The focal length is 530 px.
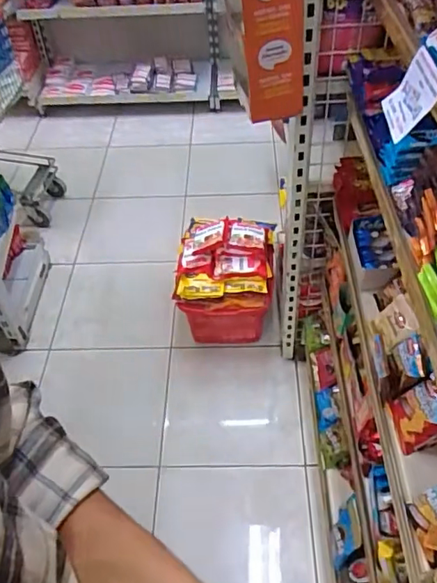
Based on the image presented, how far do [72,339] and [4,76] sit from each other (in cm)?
89.4

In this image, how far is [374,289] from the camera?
3.281 ft

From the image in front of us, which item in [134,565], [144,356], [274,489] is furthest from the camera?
[144,356]

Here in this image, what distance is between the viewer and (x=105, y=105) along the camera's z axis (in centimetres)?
258.9

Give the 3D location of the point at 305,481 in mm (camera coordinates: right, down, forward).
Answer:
(227, 497, 1399)

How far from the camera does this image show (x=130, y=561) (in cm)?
34.4

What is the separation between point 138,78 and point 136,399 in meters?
1.633

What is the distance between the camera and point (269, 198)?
214.1 cm

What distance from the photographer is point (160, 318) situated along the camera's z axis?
1.797 m

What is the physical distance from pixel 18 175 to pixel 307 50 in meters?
1.571

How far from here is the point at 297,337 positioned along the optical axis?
163.3 centimetres

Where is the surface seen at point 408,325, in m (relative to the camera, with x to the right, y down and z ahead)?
(0.313, 0.056, 0.876)

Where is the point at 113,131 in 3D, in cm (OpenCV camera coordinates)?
(-50.4, -77.3, 255.5)

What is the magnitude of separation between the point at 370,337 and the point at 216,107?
190.6 centimetres

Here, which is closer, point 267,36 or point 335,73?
point 267,36

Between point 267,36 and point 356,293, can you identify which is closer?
point 267,36

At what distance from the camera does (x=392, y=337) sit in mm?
896

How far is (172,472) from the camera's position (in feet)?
4.889

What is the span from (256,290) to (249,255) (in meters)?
0.102

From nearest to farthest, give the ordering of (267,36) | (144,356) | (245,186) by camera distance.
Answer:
(267,36) < (144,356) < (245,186)

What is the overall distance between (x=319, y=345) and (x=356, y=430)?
1.420ft

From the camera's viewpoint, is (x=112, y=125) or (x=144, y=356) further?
(x=112, y=125)

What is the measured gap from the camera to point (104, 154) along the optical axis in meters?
2.547
